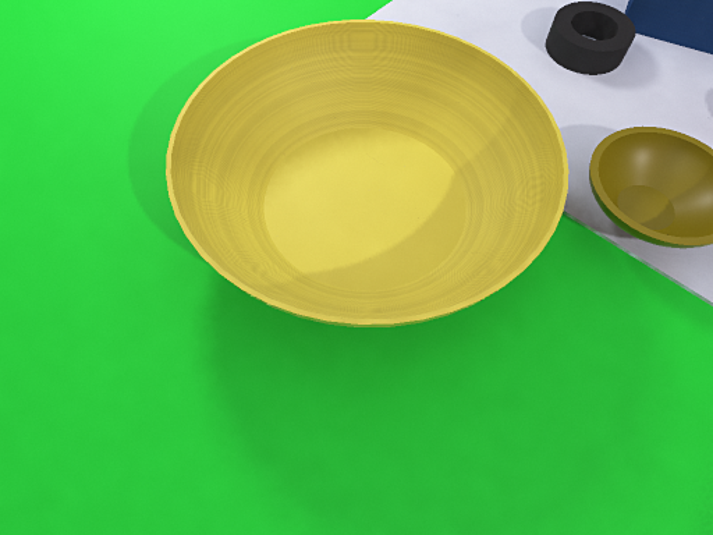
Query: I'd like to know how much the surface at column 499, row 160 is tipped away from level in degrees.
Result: 45°
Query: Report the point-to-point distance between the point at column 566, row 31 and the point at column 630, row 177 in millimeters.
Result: 119 mm
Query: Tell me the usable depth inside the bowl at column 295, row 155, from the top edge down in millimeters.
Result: 47 mm
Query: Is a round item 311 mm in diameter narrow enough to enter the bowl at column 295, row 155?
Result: Nope
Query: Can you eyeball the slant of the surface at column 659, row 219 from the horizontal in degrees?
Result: 0°
